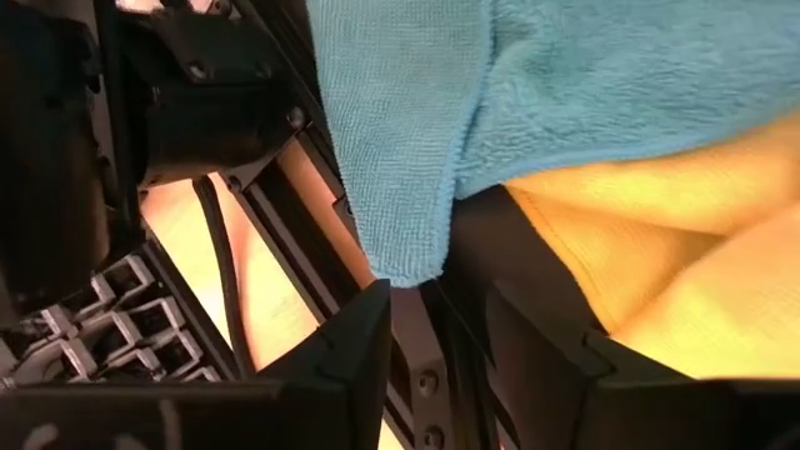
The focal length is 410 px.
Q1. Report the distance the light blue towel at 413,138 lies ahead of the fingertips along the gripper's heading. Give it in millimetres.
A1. 40 mm.

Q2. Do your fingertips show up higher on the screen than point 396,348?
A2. Yes.

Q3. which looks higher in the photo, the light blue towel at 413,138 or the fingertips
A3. The light blue towel at 413,138.

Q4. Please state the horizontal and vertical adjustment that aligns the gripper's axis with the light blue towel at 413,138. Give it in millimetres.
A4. Left by 7 mm / up by 38 mm.

